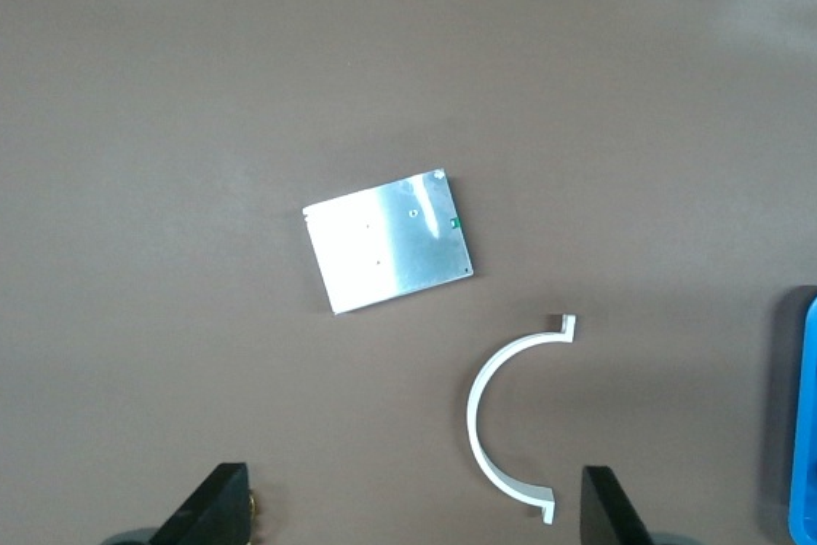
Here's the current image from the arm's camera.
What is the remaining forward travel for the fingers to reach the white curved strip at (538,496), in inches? 14.1 in
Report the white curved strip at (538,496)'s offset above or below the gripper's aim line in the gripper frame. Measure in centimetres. 17.2 cm down
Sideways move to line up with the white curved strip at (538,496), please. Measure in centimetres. 9.3 cm right
